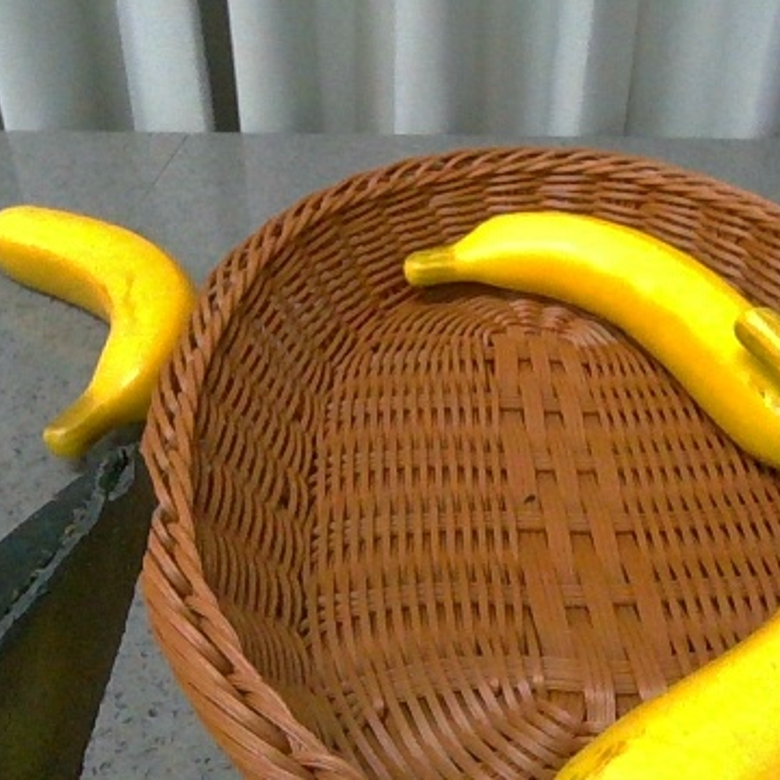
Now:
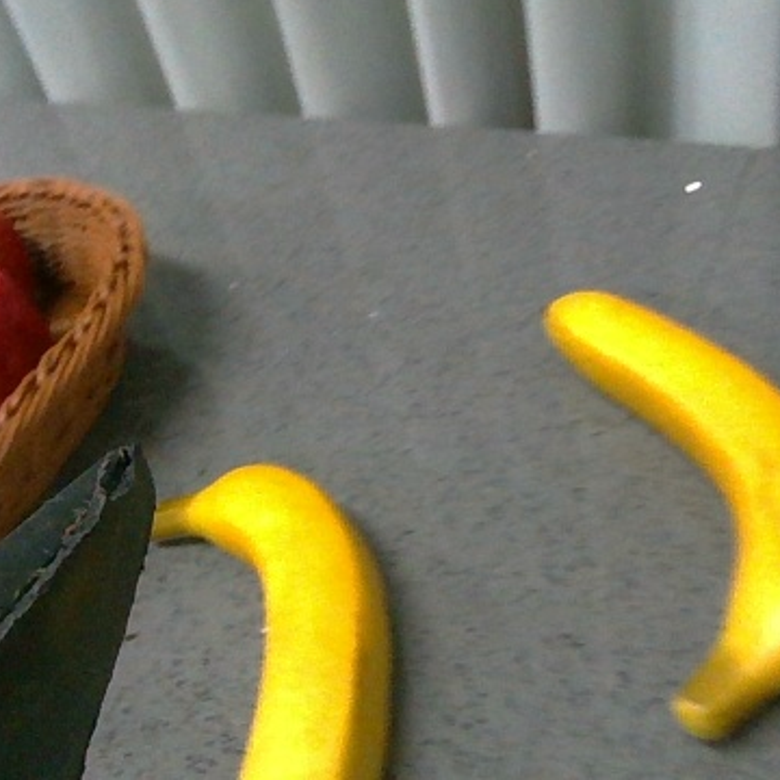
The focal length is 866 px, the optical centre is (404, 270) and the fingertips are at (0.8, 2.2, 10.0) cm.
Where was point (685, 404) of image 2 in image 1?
[77, 260]
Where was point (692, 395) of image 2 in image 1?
[83, 254]
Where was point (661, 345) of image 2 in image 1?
[66, 228]
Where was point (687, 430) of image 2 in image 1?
[81, 280]
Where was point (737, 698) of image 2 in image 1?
[91, 419]
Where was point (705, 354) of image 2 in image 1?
[97, 227]
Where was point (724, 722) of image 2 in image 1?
[78, 435]
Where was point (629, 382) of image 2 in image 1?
[39, 261]
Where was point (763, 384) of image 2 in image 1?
[137, 236]
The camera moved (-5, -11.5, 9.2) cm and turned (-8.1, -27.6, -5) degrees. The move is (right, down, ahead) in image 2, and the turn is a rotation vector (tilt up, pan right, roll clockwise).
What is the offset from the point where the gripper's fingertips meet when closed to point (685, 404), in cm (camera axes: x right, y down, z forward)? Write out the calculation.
Match in image 1: (77, 260)
Lens distortion: small
Corrected for the turn = (77, 260) rotated by (8.1, 27.6, 5) degrees = (515, 129)
Shift in y = 129 - 404 = -275 px
Pixels from centre = 129 - 270 = -141 px
Depth = (focal length * move down - pixels from centre * move ahead) / shift = (866 * (-11.5) - (-141) * 9.2) / (-275) = (-9959 - (-1297.2)) / (-275) = -8661.8 / (-275) = 31.5 cm
Right of the camera = (x - centre x) * depth / focal length = (685 - 404) * 31.5 / 866 = 10.2 cm
Down from the camera = (y - centre y) * depth / focal length = (404 - 270) * 31.5 / 866 = 4.9 cm
Offset = (right, down, depth) - fingertips = (10.2, 4.9, 31.5) - (0.8, 2.2, 10.0) = (9.4, 2.7, 21.5) cm
Would the fingertips close on that exact spot? no
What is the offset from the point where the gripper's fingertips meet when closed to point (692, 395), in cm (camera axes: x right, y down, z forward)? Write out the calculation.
Match in image 1: (83, 254)
Lens distortion: small
Corrected for the turn = (83, 254) rotated by (8.1, 27.6, 5) degrees = (521, 124)
Shift in y = 124 - 395 = -271 px
Pixels from centre = 124 - 270 = -146 px
Depth = (focal length * move down - pixels from centre * move ahead) / shift = (866 * (-11.5) - (-146) * 9.2) / (-271) = (-9959 - (-1343.2)) / (-271) = -8615.8 / (-271) = 31.8 cm
Right of the camera = (x - centre x) * depth / focal length = (692 - 404) * 31.8 / 866 = 10.6 cm
Down from the camera = (y - centre y) * depth / focal length = (395 - 270) * 31.8 / 866 = 4.6 cm
Offset = (right, down, depth) - fingertips = (10.6, 4.6, 31.8) - (0.8, 2.2, 10.0) = (9.8, 2.4, 21.8) cm
Would the fingertips close on that exact spot? no
